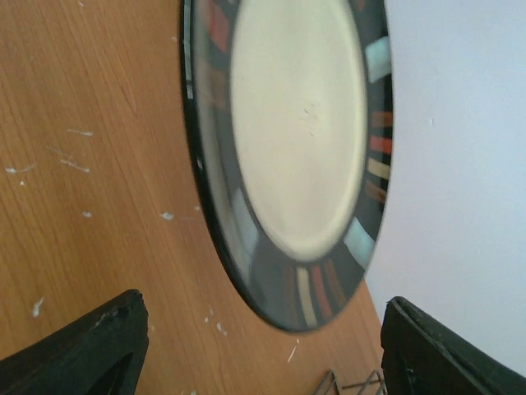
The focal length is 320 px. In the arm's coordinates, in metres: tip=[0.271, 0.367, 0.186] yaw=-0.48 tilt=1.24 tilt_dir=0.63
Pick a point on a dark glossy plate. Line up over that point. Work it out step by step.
Dark glossy plate: at (297, 294)
Spot straight below the gripper: (38, 343)
Error right in the picture ≈ 0.047 m
Error up in the picture ≈ 0.016 m
Picture right, in the arm's axes = (cos(yaw), sin(yaw)) = (cos(-0.48), sin(-0.48)) = (0.887, -0.462)
Picture up, in the arm's axes = (-sin(yaw), cos(yaw)) = (0.462, 0.887)
Move = error right * picture right + error up * picture up = 0.047 * (0.887, -0.462) + 0.016 * (0.462, 0.887) = (0.049, -0.008) m
Goal = tip + move = (0.271, 0.367) + (0.049, -0.008) = (0.320, 0.359) m
Distance to move = sqrt(0.049^2 + (-0.008)^2) = 0.050 m
Lined up already (within 0.02 m)? 0.050 >= 0.02, so no
